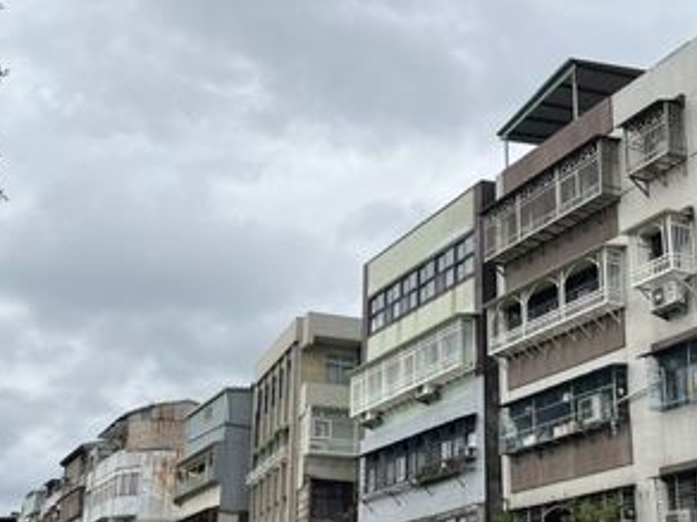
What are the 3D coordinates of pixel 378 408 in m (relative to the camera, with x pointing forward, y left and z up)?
(41.85, -1.12, -5.57)

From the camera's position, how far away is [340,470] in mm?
48619

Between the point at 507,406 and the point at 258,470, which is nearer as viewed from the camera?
the point at 507,406

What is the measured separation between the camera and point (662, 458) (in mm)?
27227

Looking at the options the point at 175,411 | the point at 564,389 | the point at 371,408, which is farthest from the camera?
the point at 175,411

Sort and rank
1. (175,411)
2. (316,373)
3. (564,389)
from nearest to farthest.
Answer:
(564,389) → (316,373) → (175,411)

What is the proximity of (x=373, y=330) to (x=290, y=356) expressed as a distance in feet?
32.5

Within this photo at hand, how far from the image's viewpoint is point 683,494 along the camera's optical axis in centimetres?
2646

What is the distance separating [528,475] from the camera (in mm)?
32650

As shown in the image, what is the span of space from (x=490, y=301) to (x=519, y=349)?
2643mm

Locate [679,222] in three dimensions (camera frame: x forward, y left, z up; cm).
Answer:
(2795, -822, 93)

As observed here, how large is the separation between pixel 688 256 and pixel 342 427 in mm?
24674

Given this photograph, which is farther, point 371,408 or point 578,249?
point 371,408

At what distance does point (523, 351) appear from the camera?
34010 mm

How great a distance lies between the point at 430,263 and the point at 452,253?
1682 mm

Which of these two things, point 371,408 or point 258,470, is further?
point 258,470

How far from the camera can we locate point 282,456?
52010 millimetres

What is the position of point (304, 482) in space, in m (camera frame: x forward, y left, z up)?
(48.35, 1.92, -9.67)

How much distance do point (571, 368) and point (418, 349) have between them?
899cm

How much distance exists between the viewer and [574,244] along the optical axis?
107 ft

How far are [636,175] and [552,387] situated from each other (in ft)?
22.0

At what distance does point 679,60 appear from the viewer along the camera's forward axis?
96.8ft

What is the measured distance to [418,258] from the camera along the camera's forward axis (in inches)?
1639
